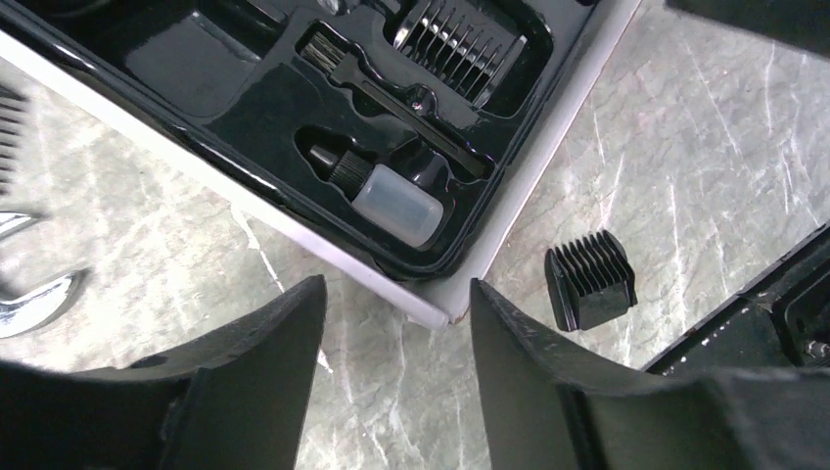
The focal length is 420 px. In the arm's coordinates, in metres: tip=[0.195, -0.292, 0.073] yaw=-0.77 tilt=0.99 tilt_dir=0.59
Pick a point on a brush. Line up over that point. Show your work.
Brush: pixel (338, 63)
Going straight down, the gripper lands at: (396, 287)
Gap right in the picture: about -0.022 m
Gap up in the picture: about 0.080 m
Picture right, in the arm's axes = (cos(yaw), sin(yaw)) = (cos(-0.77), sin(-0.77)) = (0.718, -0.696)
Picture up, in the arm's axes = (-sin(yaw), cos(yaw)) = (0.696, 0.718)
Move = gap right * picture right + gap up * picture up = -0.022 * (0.718, -0.696) + 0.080 * (0.696, 0.718) = (0.040, 0.073) m
New position = tip + move = (0.195, -0.292) + (0.040, 0.073) = (0.235, -0.219) m
Distance to move = sqrt(0.040^2 + 0.073^2) = 0.083 m
Lined up to begin with (within 0.02 m)? 0.083 >= 0.02, so no
